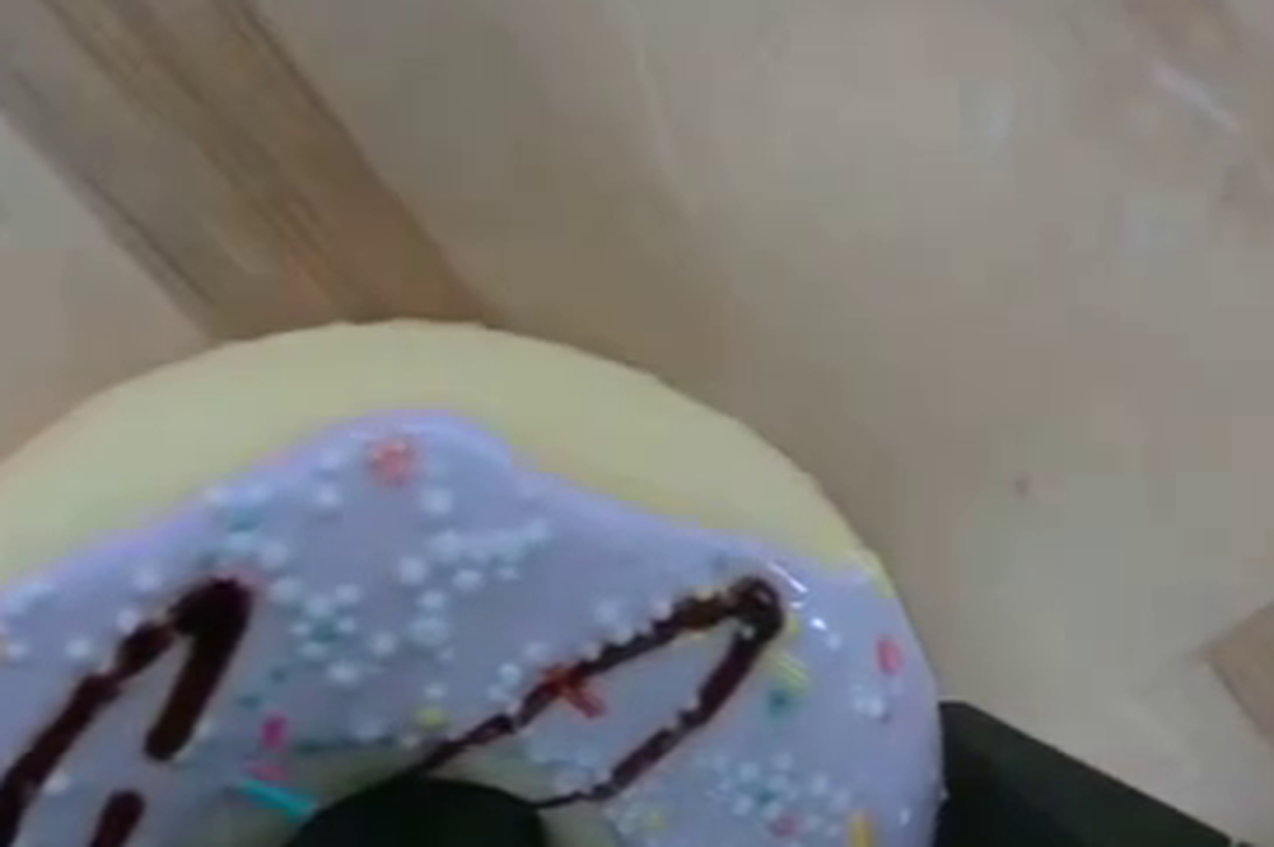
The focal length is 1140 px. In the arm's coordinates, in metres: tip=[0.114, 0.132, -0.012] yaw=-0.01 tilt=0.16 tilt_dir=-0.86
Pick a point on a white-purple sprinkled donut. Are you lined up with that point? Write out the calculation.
White-purple sprinkled donut: pixel (393, 530)
Spot straight below the gripper: (729, 742)
Gap right in the picture ≈ -0.027 m
Gap up in the picture ≈ 0.035 m
Picture right, in the arm's axes = (cos(yaw), sin(yaw)) = (cos(-0.01), sin(-0.01)) = (1.000, -0.010)
Picture up, in the arm's axes = (-sin(yaw), cos(yaw)) = (0.010, 1.000)
Move = gap right · picture right + gap up · picture up = -0.027 · (1.000, -0.010) + 0.035 · (0.010, 1.000) = (-0.027, 0.035) m
New position = tip + move = (0.114, 0.132) + (-0.027, 0.035) = (0.087, 0.167) m
Distance to move = √((-0.027)² + 0.035²) = 0.044 m
Lined up (within 0.02 m)? 0.044 ≥ 0.02, so no
